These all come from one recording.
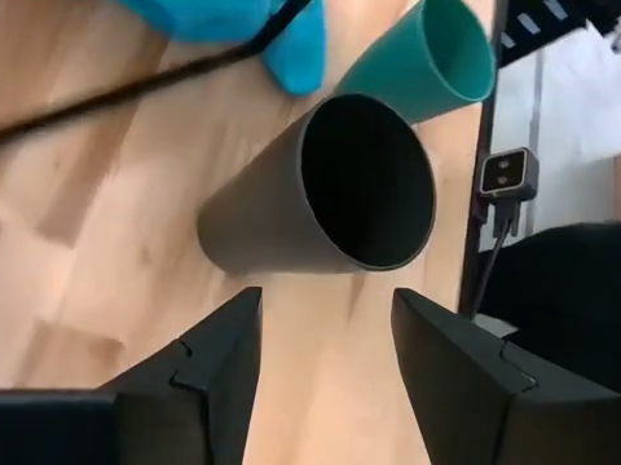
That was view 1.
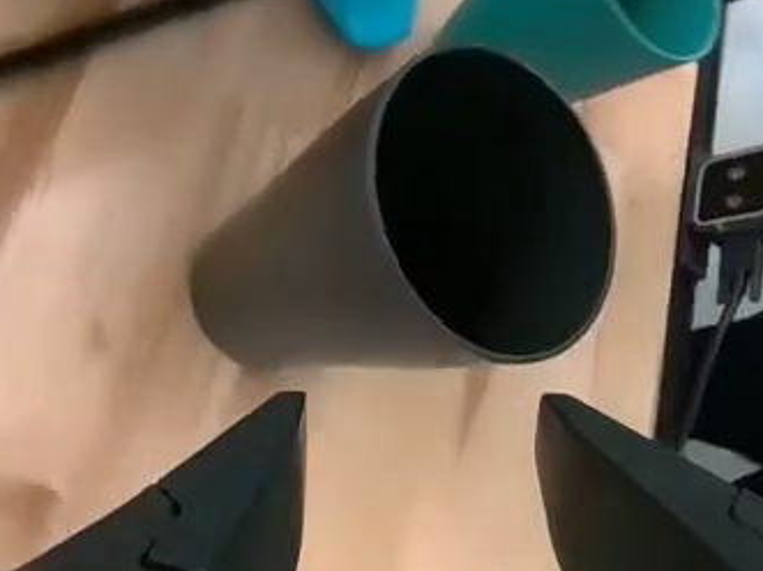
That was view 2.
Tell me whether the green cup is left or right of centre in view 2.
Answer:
Right
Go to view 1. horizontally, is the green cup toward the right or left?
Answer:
Right
